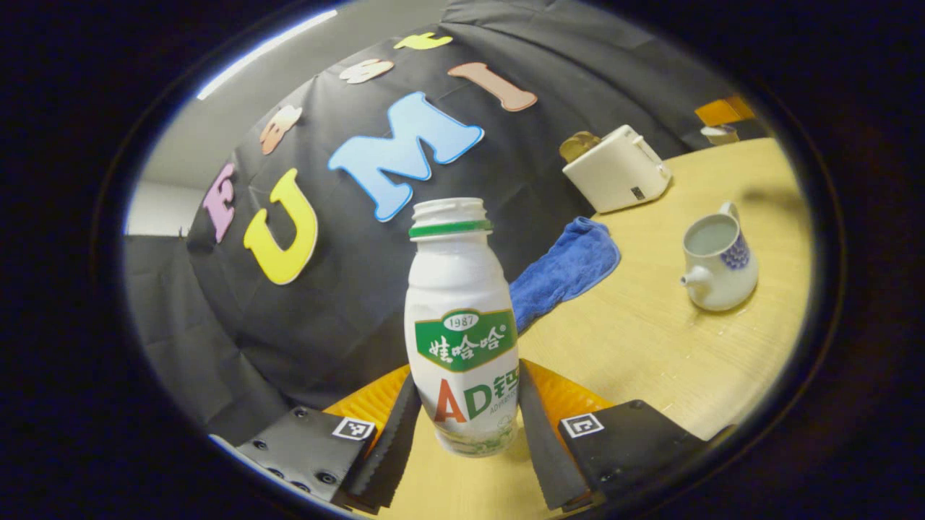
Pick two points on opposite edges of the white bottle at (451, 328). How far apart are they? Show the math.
Real span ≈ 5.0 cm
Edge pixels: (404, 332), (515, 324)
Apparent span = sqrt((515 - 404)^2 + (332 - 324)^2) = 111 px
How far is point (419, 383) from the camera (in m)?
0.10
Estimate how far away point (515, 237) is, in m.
0.58
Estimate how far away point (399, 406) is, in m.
0.08
